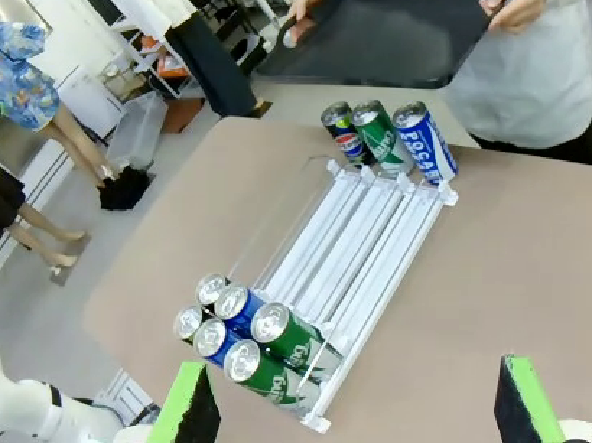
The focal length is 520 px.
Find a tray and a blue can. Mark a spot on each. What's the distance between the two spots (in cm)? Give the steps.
Tray: at (416, 44), depth: about 65.8 cm
Blue can: at (237, 306), depth: about 61.6 cm
Offset in the image plane: about 39.9 cm
Depth offset = 65.8 - 61.6 = 4.2 cm
Total distance = sqrt(offset in the image plane^2 + depth offset^2) = sqrt(39.9^2 + 4.2^2) = 40.1 cm
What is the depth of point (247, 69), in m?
3.193
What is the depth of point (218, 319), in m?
0.614
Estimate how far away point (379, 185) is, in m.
0.826
